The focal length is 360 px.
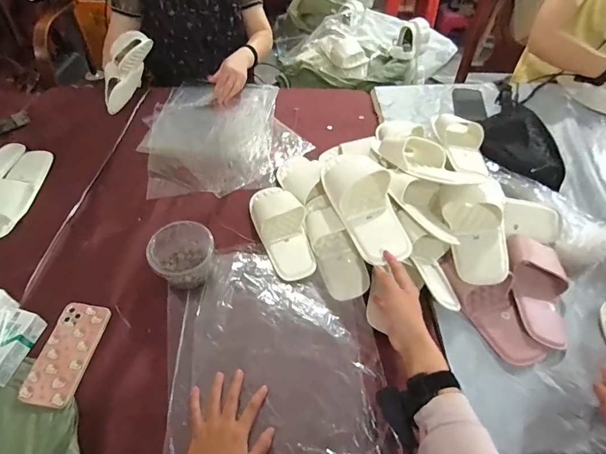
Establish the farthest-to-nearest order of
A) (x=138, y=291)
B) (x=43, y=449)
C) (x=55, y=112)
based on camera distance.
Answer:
(x=55, y=112), (x=138, y=291), (x=43, y=449)

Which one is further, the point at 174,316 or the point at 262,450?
the point at 174,316

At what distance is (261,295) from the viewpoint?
623 millimetres

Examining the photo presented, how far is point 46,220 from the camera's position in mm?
698

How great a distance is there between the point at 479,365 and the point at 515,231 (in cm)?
25.6

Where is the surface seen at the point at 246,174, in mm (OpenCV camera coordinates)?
(-133, -122, 814)

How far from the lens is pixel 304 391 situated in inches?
21.47

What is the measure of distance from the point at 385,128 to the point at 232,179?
39.8cm

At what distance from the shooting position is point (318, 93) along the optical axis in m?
1.03

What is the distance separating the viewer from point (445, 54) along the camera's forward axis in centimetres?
128.8

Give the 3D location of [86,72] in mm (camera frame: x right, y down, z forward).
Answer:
(-1289, -922, 2001)

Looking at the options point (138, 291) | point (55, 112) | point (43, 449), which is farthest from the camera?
point (55, 112)

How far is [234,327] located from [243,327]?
0.60 inches

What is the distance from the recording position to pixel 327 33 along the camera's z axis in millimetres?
1216

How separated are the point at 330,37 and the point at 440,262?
2.868ft

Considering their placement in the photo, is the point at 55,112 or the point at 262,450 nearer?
the point at 262,450

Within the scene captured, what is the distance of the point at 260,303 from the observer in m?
0.61

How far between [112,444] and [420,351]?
1.453 ft

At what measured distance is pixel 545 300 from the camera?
0.63 meters

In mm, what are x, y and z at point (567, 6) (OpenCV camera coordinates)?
(655, -551, 957)

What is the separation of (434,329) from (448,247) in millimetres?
153

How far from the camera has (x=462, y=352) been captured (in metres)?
0.61
